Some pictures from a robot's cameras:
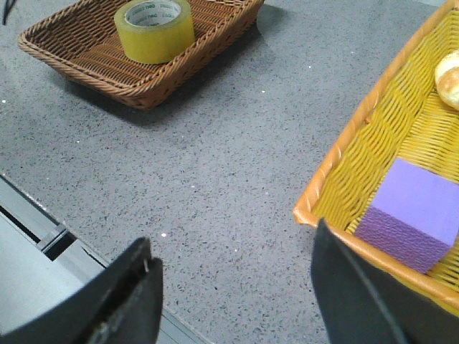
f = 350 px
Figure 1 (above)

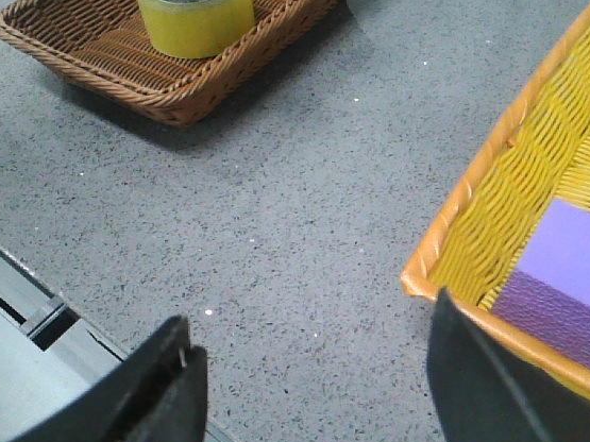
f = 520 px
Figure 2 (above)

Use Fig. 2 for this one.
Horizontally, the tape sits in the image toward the left.
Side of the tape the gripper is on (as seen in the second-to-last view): right
